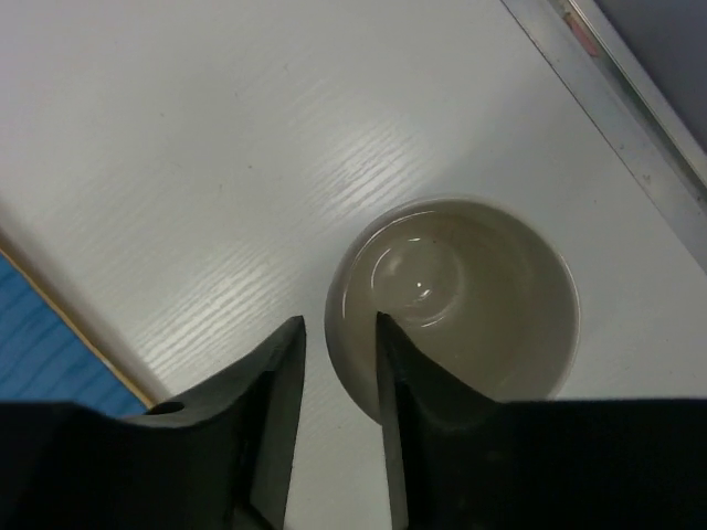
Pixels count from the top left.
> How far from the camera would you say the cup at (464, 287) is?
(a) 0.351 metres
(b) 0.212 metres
b
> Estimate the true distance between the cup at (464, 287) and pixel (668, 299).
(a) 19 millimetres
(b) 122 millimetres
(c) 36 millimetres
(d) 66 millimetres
b
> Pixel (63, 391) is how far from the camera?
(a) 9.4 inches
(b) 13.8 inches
a
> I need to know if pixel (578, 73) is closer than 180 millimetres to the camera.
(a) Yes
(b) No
b
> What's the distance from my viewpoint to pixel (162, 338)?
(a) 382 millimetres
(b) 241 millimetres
b
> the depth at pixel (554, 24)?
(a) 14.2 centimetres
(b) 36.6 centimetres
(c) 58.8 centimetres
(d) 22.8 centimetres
d
